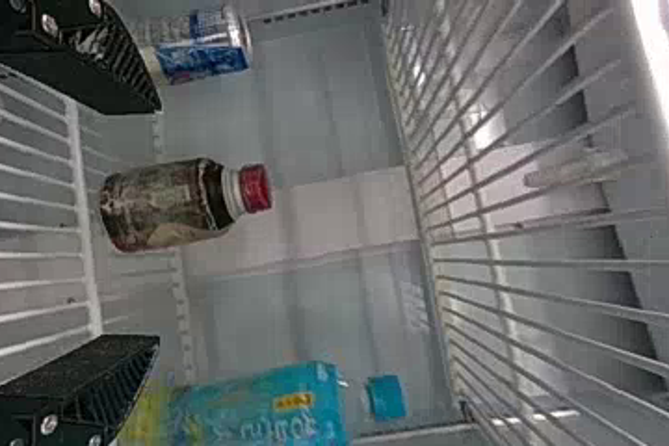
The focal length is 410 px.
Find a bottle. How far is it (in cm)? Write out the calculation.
Pixel: (171, 205)
Edges: (103, 216), (268, 188)
Span in the image = sqrt((268 - 103)^2 + (216 - 188)^2) = 167 px
True span: about 12.6 cm
Distance = focal length * true span / span in the image = 410 * 12.6 / 167 = 30.9 cm
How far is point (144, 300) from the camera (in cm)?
37.2
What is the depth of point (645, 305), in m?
0.396
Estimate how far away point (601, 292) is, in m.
0.433
